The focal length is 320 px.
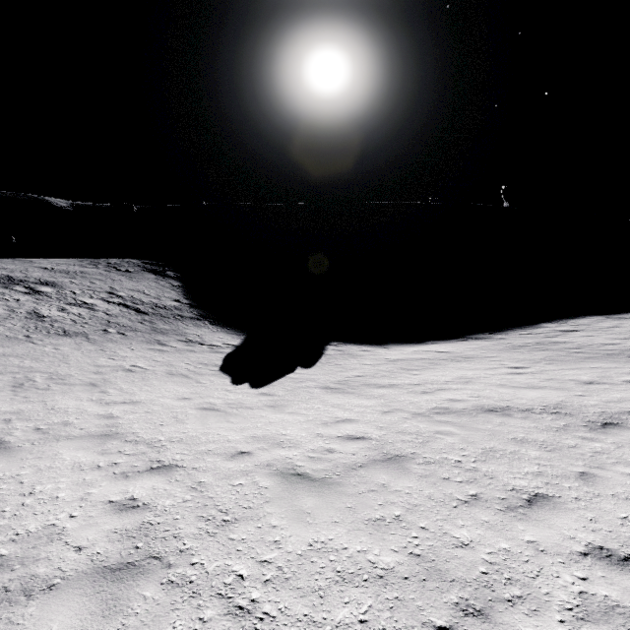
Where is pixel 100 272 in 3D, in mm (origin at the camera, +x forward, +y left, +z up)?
(29594, 20115, 4023)

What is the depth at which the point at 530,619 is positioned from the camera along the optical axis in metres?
2.77

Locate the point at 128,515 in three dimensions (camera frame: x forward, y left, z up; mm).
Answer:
(4039, 2392, -2569)

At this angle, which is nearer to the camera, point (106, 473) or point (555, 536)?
point (555, 536)

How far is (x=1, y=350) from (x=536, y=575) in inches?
658

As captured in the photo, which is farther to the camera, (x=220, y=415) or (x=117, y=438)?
(x=220, y=415)

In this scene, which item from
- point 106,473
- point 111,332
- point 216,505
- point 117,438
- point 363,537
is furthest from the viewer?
point 111,332

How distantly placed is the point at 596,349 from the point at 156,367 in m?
18.9

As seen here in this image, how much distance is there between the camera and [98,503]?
4.27 m

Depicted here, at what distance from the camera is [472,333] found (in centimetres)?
1995

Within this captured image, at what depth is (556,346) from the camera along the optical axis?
51.2 feet

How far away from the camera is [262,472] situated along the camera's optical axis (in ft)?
17.2

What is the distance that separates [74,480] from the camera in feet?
15.9

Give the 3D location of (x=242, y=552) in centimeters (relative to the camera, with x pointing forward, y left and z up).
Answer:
(347, 80, -262)

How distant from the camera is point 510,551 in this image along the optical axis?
3.56 meters

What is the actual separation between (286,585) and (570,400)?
919 cm

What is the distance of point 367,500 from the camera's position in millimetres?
4512

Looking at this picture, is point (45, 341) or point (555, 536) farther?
point (45, 341)

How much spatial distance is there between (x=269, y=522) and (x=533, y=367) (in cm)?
1247

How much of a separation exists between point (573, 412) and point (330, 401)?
6202 millimetres

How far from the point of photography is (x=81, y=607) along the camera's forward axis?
281cm

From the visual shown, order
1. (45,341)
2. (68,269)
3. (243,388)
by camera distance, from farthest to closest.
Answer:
(68,269) → (45,341) → (243,388)

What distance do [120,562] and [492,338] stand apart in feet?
64.2
